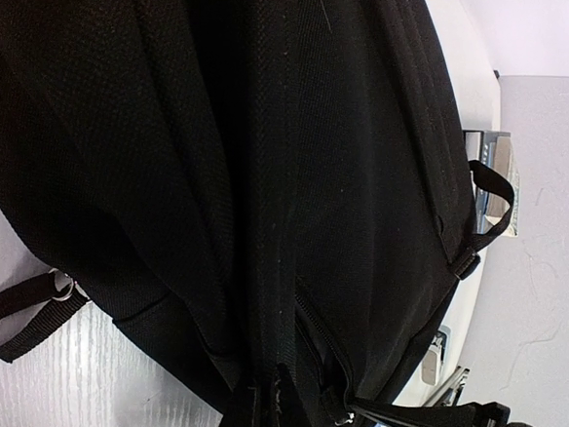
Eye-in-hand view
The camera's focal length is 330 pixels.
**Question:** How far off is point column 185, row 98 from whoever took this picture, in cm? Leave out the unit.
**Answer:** 7.2

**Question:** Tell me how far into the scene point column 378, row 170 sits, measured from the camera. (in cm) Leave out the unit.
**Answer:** 20.1

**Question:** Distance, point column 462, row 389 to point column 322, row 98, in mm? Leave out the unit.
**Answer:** 846

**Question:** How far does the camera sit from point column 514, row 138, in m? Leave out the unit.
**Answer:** 0.664

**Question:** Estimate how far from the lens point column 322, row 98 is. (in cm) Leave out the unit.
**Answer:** 15.4

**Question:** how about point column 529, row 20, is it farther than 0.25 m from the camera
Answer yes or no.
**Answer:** yes

